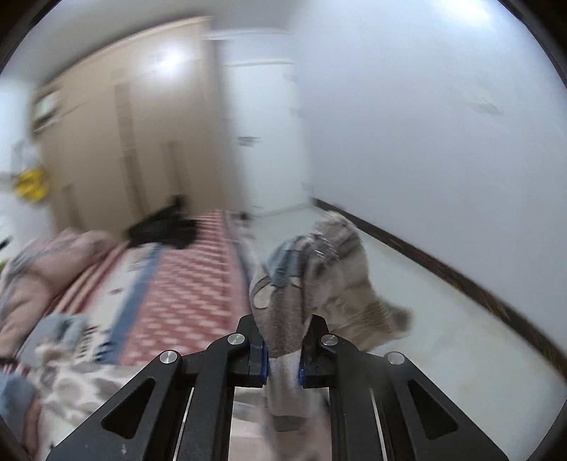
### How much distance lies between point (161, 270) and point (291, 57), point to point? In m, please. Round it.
2.8 m

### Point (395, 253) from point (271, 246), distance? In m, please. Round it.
1.1 m

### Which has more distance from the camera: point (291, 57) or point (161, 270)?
Point (291, 57)

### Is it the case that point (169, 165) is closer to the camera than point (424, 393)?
No

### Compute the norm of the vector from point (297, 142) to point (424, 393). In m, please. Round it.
2.8 m

